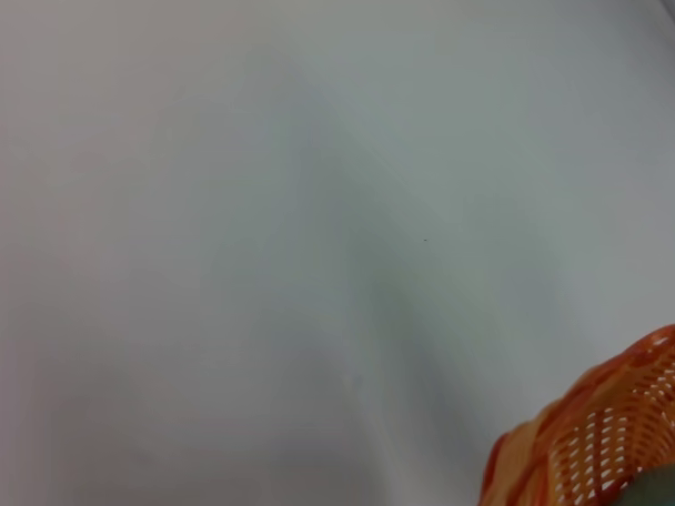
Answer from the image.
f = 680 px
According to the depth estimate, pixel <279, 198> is 346 mm from the camera.
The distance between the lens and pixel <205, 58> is 353 mm.
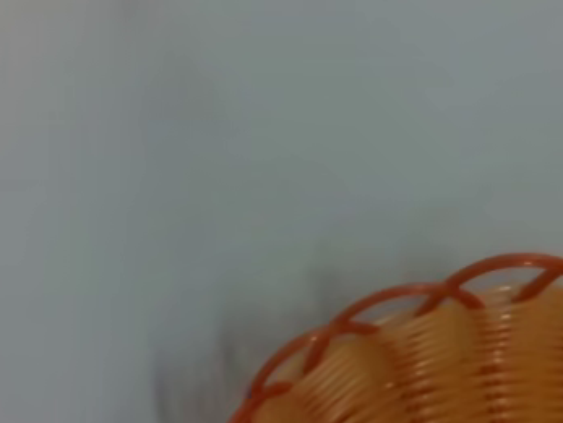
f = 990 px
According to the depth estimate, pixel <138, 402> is 279 mm from the camera.
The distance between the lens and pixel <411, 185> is 302 mm.
